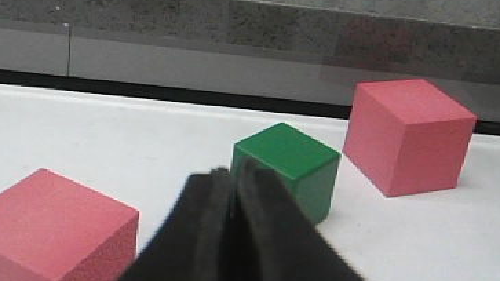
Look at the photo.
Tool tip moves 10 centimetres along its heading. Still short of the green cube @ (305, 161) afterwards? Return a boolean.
true
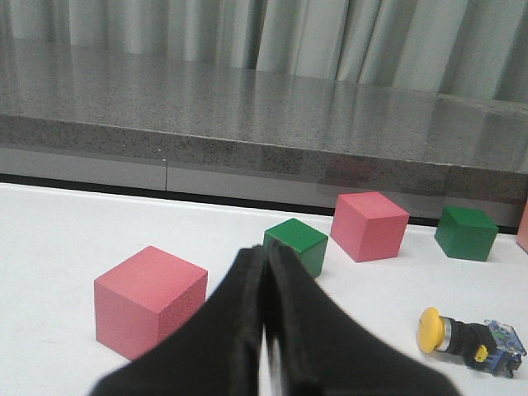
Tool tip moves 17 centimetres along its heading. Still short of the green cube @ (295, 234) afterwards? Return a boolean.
true
